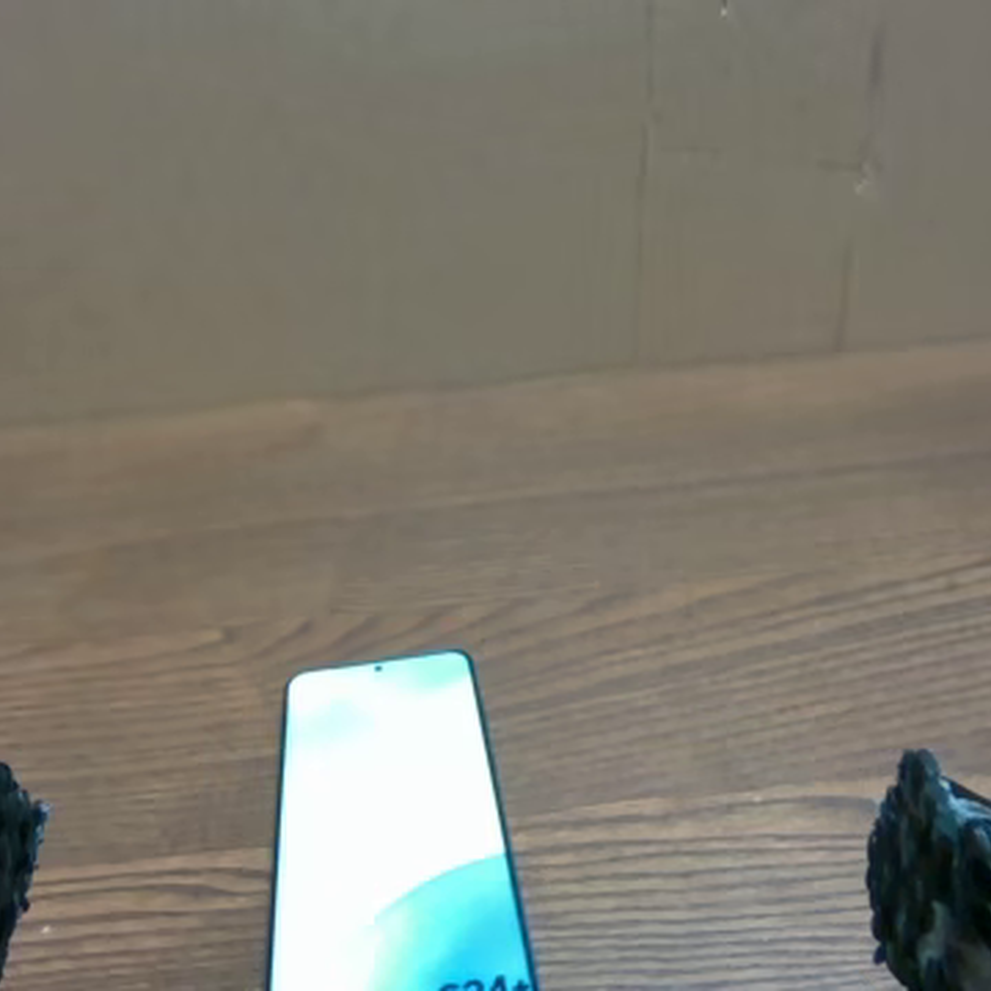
tool-frame move to the smartphone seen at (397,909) (metres; count left and down and forward as positive) ... [0.02, 0.16, 0.11]
